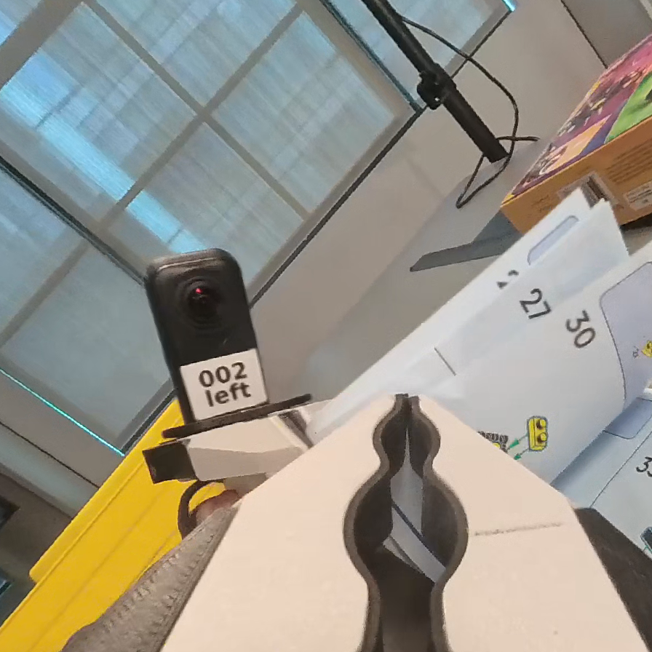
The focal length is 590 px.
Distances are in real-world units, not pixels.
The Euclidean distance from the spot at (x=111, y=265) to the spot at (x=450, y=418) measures 119 inches.
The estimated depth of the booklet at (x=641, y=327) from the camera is 6 inches.
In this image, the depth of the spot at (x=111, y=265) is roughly 117 inches.
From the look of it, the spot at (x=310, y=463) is 4 inches from the camera.
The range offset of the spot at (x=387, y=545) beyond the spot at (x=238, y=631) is 4 inches.
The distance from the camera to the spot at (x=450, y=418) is 5 inches.
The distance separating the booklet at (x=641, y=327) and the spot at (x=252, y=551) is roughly 5 inches.
